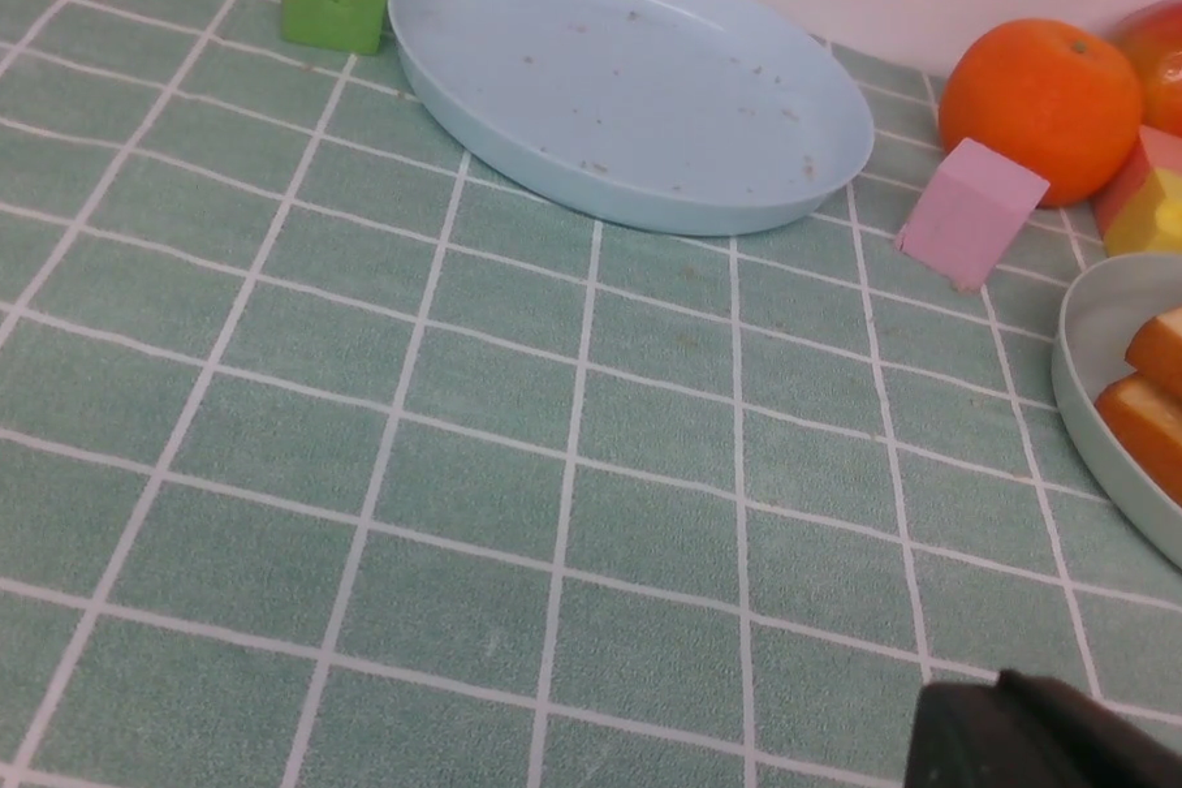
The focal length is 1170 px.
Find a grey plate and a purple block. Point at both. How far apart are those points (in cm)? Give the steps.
Grey plate: at (1133, 287), depth ~ 42.8 cm
Purple block: at (982, 196), depth ~ 40.9 cm
Gap in the image plane ~ 6.8 cm
Depth gap = 42.8 - 40.9 = 1.9 cm
Total distance = sqrt(gap in the image plane**2 + depth gap**2) = sqrt(6.8**2 + 1.9**2) = 7.1 cm
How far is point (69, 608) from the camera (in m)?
0.250
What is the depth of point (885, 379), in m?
0.387
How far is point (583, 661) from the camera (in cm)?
27.6
